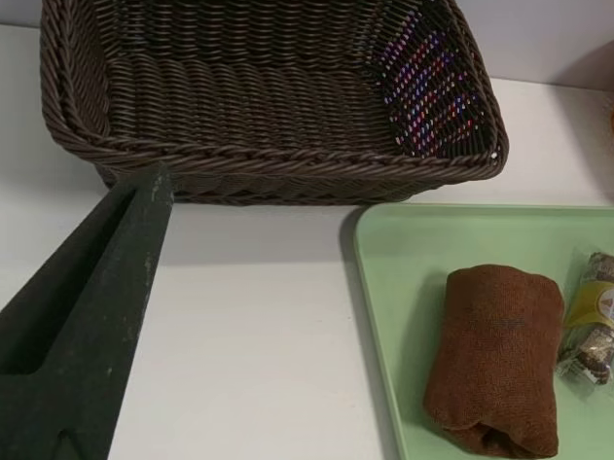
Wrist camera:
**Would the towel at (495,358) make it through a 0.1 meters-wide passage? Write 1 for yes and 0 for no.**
1

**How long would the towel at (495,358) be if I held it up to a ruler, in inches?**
4.4

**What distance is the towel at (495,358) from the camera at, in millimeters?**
383

